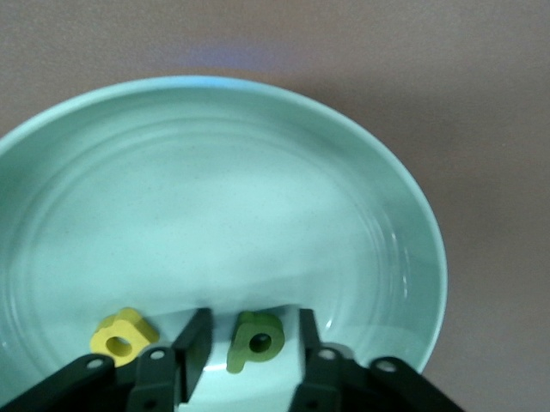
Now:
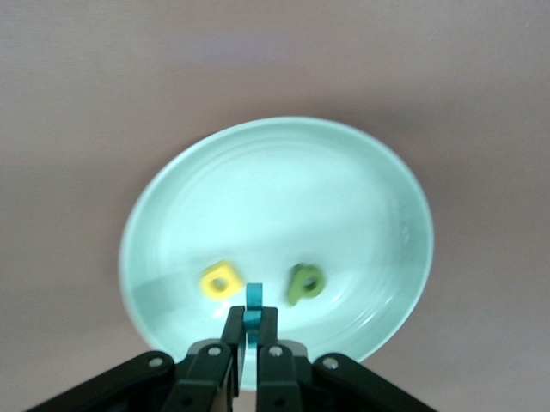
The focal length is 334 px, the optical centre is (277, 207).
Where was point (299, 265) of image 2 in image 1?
[246, 313]
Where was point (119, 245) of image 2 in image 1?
out of view
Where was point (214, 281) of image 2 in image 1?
[114, 339]
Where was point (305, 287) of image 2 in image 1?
[254, 346]
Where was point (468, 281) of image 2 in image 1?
[494, 333]
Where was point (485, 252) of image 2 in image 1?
[520, 295]
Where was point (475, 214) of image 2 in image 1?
[509, 240]
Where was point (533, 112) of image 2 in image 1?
out of view
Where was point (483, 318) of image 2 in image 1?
[513, 382]
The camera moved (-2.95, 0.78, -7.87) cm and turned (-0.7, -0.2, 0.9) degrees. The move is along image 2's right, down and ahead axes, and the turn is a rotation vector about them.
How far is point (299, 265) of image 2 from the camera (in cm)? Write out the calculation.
In image 1: (246, 313)
Lens distortion: small
With the camera's turn undone = (246, 313) rotated by (0.7, 0.2, -0.9) degrees = (249, 309)
Disparity in x = 249 - 299 = -50 px
Pixels from centre = 249 - 277 = -28 px
Depth = (focal length * move right - pixels from centre * move ahead) / disparity = (334 * (-2.95) - (-28) * (-7.87)) / (-50) = (-985.3 - 220.36) / (-50) = -1205.66 / (-50) = 24.1 cm
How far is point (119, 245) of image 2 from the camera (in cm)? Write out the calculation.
In image 1: out of view, so can't triangulate
Depth ≈ 21.9 cm
